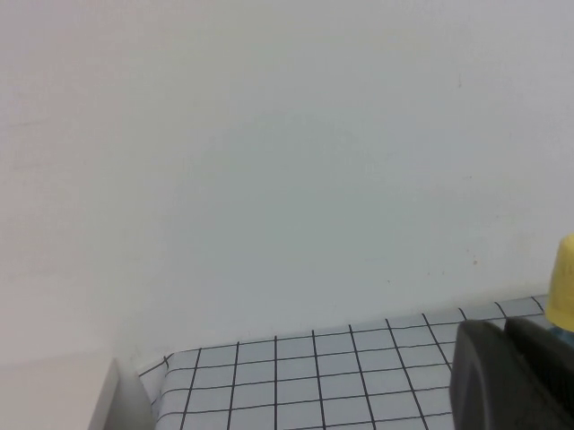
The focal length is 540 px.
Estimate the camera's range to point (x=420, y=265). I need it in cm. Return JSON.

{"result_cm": 67.5}

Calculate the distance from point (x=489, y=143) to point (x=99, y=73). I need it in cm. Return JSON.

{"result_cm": 42.6}

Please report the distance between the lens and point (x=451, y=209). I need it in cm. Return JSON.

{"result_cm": 64.8}

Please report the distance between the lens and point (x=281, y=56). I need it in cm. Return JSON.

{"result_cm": 56.0}

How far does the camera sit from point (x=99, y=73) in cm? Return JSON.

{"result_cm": 54.9}

